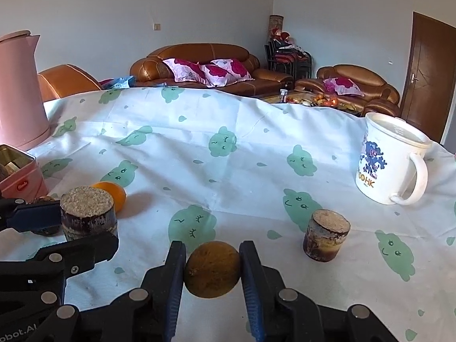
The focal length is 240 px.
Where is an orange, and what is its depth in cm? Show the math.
Pixel: (118, 188)
Edges: (102, 181), (124, 205)
Size in the image = sqrt((124 - 102)^2 + (205 - 181)^2) = 33 px
Actual size ≈ 3.2 cm
Distance from the camera = focal length * actual size / size in the image = 240 * 3.2 / 33 = 23.3 cm
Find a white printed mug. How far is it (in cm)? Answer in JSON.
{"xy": [393, 149], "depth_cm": 21.7}
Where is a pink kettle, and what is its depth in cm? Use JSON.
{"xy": [14, 113], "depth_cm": 32.1}
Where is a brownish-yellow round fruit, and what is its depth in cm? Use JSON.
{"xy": [212, 269], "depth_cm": 10.4}
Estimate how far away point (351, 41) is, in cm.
296.8
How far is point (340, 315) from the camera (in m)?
0.064
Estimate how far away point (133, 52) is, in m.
2.416
